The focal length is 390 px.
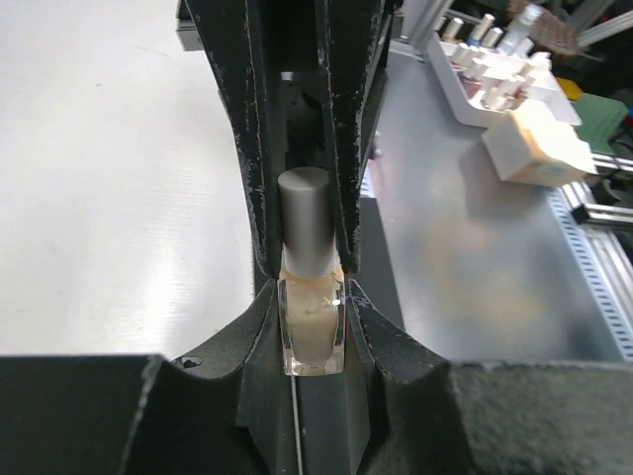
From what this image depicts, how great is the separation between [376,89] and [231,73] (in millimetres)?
64

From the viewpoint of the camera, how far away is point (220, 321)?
376mm

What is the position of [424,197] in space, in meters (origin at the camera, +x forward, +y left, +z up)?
(0.557, -0.152, 0.066)

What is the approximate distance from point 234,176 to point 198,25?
15.33 inches

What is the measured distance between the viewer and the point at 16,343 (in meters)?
0.312

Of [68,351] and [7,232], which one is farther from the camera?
[7,232]

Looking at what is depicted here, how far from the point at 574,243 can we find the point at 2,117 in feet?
2.575

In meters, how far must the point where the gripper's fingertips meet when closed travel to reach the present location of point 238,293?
0.261

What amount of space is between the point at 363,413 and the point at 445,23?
829 mm

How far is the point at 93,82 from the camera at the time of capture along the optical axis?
0.467 m

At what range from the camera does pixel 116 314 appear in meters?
0.348

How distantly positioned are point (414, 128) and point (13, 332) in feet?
1.897

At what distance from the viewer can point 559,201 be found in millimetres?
661

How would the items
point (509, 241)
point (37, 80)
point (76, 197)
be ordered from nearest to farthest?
point (76, 197), point (37, 80), point (509, 241)

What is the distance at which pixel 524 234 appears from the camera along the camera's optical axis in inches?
23.19

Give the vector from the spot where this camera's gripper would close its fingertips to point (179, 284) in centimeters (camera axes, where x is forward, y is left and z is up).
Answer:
(23.1, 13.5, -2.3)

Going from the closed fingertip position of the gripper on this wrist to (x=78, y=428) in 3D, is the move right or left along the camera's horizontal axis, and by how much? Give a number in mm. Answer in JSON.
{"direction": "left", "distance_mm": 17}

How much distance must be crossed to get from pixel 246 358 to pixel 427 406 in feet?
0.139

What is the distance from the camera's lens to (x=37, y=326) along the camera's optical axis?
1.059 feet

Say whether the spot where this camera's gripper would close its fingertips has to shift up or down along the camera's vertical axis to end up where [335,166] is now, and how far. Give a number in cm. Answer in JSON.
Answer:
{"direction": "up", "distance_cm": 3.6}

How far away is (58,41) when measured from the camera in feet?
1.580

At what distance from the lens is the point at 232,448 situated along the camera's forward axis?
0.063 meters

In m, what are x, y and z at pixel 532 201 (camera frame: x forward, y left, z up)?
(0.637, -0.353, 0.070)

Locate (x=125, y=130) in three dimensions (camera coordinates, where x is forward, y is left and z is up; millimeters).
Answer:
(448, 226, 132)

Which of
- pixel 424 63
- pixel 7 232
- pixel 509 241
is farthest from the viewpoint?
pixel 424 63

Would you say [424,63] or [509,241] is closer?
[509,241]

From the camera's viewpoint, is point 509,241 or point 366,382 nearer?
point 366,382
